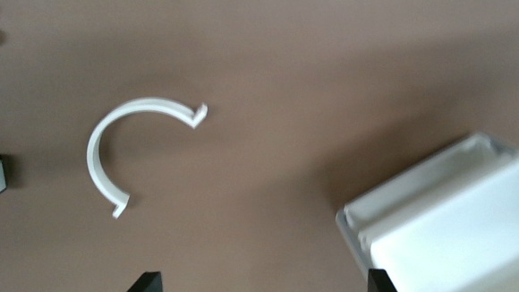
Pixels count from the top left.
[request] What's the planar correction from the current tool axis to the white curved strip?
a. left: 147 millimeters / up: 88 millimeters b. right: 147 millimeters / up: 88 millimeters c. right: 147 millimeters / down: 88 millimeters d. left: 147 millimeters / down: 88 millimeters
[reply] a.
[request] Along the gripper's pointing direction, how far is the fingertip plane from the white curved strip?
a. 133 millimeters b. 278 millimeters c. 92 millimeters d. 192 millimeters
[reply] b.
